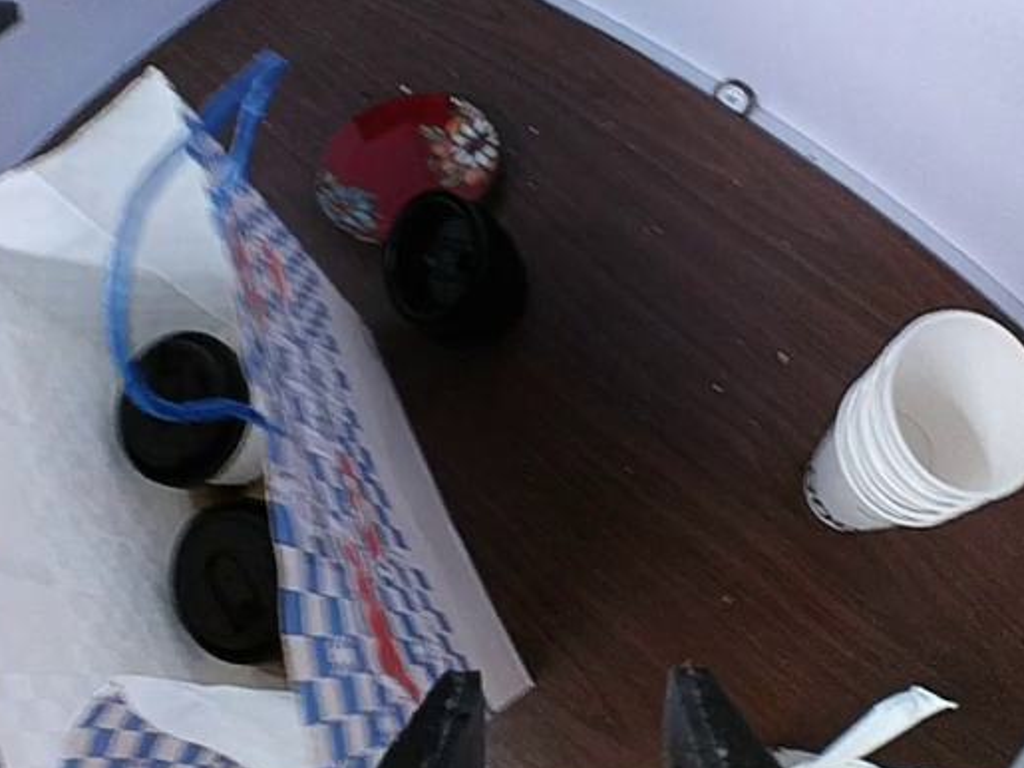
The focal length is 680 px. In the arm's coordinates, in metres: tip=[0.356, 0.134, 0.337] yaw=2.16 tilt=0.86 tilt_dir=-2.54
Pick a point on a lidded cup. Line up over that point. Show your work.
Lidded cup: pixel (170, 448)
Going straight down, the gripper lands at: (590, 656)
Gap right in the picture ≈ -0.220 m
Gap up in the picture ≈ 0.098 m
Picture right, in the arm's axes = (cos(yaw), sin(yaw)) = (cos(2.16), sin(2.16)) = (-0.556, 0.831)
Picture up, in the arm's axes = (-sin(yaw), cos(yaw)) = (-0.831, -0.556)
Move = gap right * picture right + gap up * picture up = -0.220 * (-0.556, 0.831) + 0.098 * (-0.831, -0.556) = (0.041, -0.237) m
Goal = tip + move = (0.356, 0.134) + (0.041, -0.237) = (0.397, -0.103) m
Distance to move = sqrt(0.041^2 + (-0.237)^2) = 0.241 m
Already lined up (within 0.02 m)? 0.241 >= 0.02, so no
